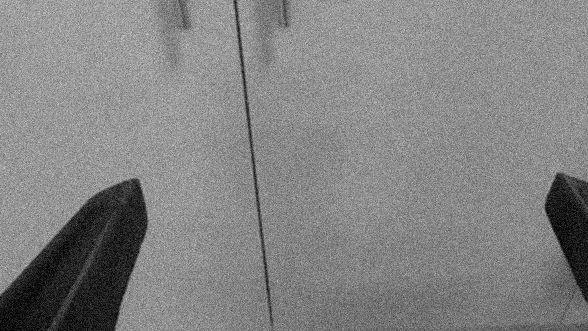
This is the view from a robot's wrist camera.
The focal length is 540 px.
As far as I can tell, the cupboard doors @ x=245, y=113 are 0.526 metres from the camera.
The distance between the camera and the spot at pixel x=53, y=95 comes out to 0.506 metres.
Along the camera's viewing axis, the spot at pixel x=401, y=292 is 0.694 metres out.
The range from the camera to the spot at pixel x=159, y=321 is 0.714 metres.
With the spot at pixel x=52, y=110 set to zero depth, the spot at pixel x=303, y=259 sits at 0.136 metres.
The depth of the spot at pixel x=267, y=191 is 0.585 metres.
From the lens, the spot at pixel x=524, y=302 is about 0.713 metres away.
